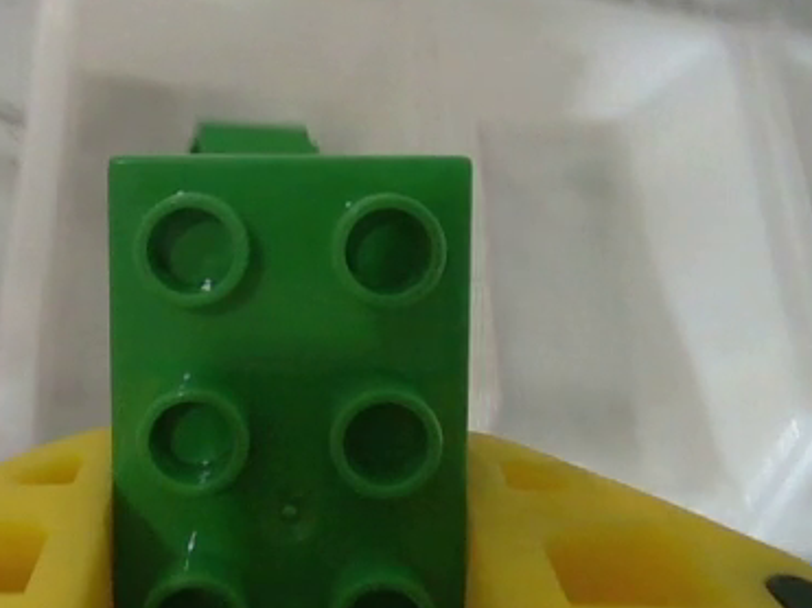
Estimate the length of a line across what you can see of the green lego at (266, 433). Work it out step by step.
Real size ≈ 3.1 cm
Edges: (112, 433), (465, 433)
Size in pixels = 465 − 112 = 353 px
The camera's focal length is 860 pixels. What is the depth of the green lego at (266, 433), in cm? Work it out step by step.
Depth = focal length × real size / size in pixels = 860 × 3.1 / 353 = 7.6 cm
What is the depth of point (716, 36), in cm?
30.4
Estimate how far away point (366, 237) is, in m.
0.074
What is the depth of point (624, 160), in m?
0.354
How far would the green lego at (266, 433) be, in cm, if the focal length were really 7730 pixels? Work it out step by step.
Depth = focal length × real size / size in pixels = 7730 × 3.1 / 353 = 67.9 cm
